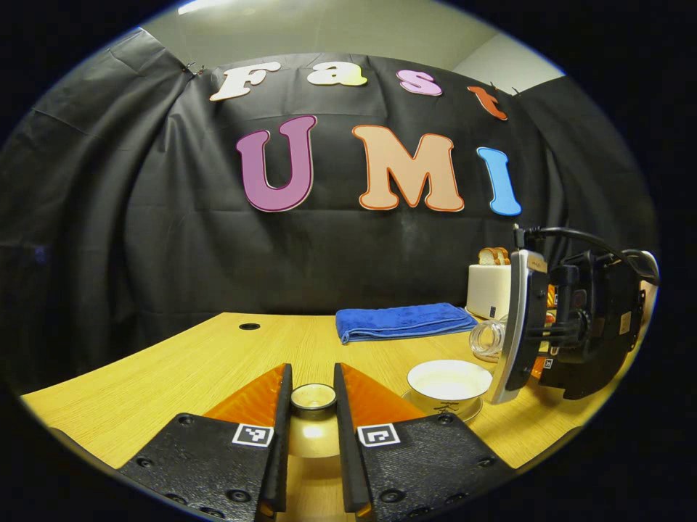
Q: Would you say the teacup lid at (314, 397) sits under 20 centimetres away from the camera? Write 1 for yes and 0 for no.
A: 1
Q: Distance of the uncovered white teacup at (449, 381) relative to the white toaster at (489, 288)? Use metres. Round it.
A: My estimate is 0.43 metres.
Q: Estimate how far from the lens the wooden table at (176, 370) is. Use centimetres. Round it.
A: Maybe 23 centimetres.
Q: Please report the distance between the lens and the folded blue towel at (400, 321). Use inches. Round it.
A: About 21 inches.
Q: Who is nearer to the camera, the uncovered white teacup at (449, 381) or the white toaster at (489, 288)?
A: Going with the uncovered white teacup.
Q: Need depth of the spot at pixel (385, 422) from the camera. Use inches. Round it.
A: 3 inches from the camera.
